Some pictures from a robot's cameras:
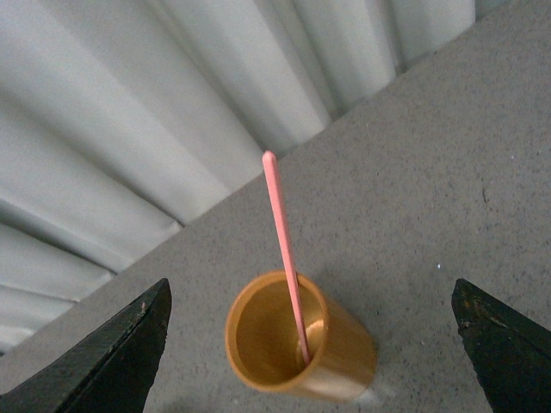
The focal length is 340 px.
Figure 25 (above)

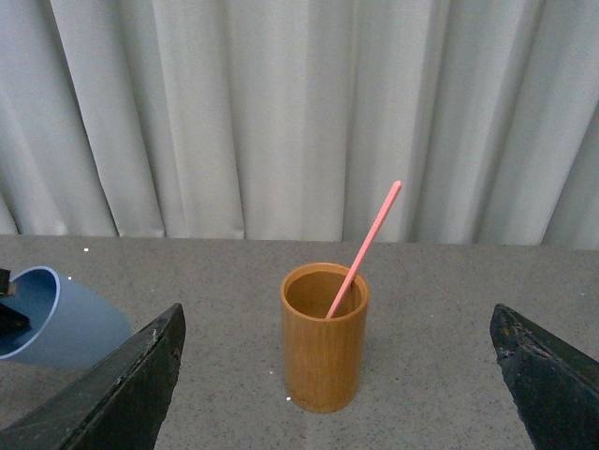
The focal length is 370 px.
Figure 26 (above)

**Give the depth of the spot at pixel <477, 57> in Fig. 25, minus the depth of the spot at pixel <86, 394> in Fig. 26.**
36.8 centimetres

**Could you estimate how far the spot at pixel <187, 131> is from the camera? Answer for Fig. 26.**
~54.2 centimetres

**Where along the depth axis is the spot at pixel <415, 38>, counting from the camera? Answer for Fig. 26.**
~49.5 centimetres

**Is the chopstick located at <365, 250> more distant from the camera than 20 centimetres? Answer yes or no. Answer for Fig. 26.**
yes

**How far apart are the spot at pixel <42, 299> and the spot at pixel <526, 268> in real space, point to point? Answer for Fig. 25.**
~63.1 centimetres

